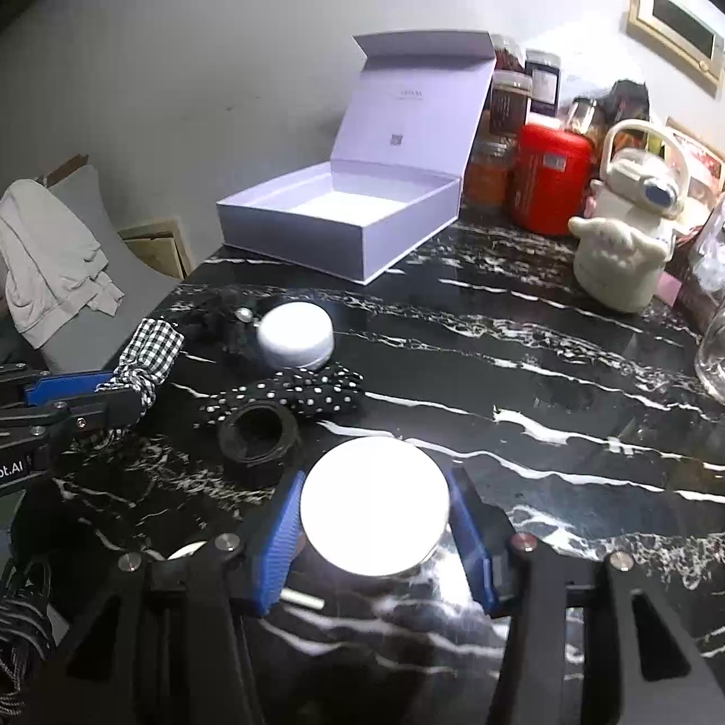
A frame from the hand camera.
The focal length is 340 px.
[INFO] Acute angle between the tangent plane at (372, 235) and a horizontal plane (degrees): 89
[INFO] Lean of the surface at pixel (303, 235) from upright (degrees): 1
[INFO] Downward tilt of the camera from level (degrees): 45
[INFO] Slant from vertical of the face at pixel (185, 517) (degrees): 90
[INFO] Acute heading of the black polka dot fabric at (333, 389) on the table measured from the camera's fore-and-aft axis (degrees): 81
